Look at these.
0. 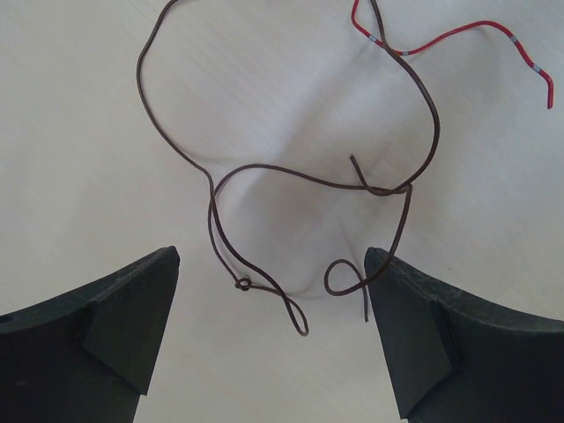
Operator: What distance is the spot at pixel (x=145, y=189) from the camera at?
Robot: ~0.207 m
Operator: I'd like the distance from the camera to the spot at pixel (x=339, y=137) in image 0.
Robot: ~0.163 m
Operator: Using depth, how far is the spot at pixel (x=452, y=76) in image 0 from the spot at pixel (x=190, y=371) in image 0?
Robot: ~0.246 m
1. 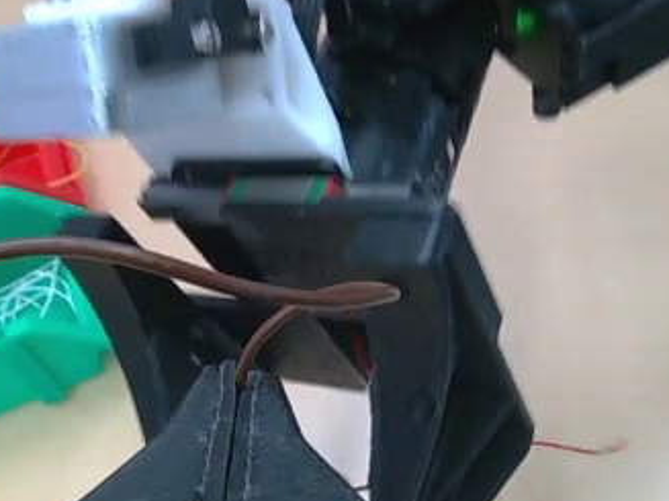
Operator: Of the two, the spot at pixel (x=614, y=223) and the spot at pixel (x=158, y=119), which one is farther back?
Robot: The spot at pixel (x=614, y=223)
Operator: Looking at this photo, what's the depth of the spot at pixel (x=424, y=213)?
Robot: ~0.173 m
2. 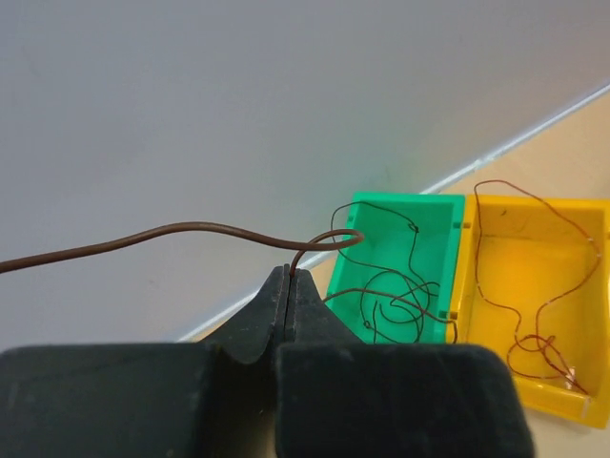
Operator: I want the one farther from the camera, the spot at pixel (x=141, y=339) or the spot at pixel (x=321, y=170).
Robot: The spot at pixel (x=141, y=339)
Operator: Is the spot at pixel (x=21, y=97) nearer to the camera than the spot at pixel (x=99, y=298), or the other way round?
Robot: The spot at pixel (x=21, y=97)
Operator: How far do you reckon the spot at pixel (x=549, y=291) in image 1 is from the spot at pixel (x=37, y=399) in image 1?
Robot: ~0.321 m
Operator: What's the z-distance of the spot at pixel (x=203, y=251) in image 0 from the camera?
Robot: ~0.210 m
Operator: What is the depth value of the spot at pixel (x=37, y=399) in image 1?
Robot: ~0.487 m
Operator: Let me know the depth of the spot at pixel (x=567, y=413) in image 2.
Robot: ~0.290 m
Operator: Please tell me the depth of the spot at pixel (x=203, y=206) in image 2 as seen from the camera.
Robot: ~0.372 m
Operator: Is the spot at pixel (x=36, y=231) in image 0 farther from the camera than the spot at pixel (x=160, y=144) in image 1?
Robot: Yes
